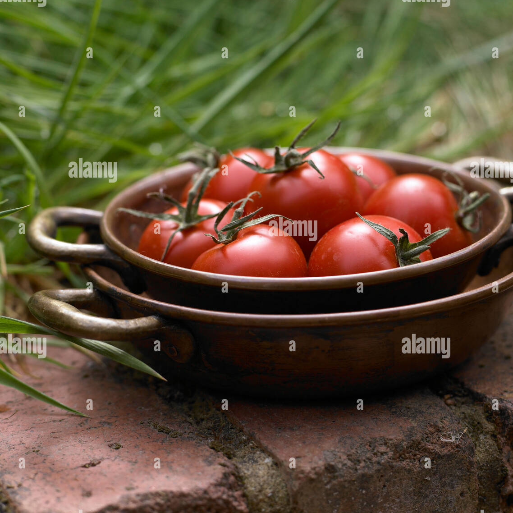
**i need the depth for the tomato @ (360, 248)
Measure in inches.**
18.3 in

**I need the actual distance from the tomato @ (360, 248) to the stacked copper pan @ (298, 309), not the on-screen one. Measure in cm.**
4.3 cm

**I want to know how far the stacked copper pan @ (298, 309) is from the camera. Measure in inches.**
17.7 in

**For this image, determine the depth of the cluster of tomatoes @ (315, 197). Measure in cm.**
49.1 cm

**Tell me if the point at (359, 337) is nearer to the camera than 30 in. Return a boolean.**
True

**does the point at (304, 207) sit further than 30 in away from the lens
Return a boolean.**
False

